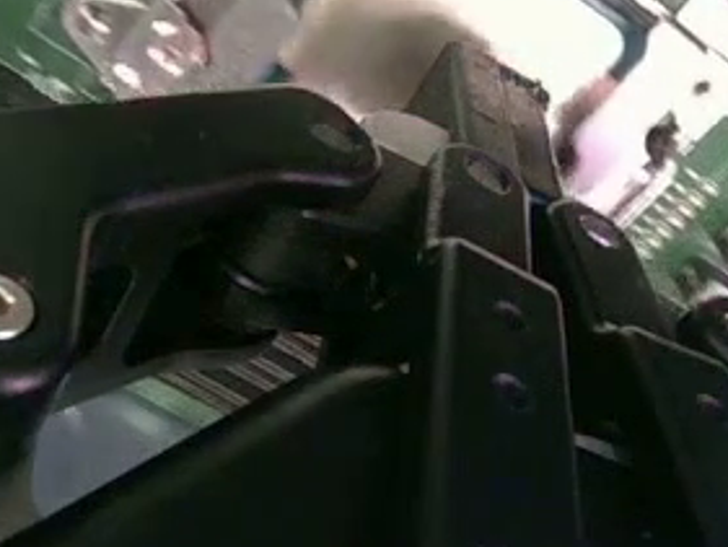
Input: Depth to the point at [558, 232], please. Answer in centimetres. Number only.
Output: 12.7
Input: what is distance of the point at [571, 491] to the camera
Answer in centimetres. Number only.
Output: 7.9
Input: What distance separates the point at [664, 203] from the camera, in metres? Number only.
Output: 0.181
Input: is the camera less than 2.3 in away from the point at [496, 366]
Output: no
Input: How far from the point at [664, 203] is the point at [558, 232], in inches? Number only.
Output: 2.5
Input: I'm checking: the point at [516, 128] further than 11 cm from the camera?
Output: yes
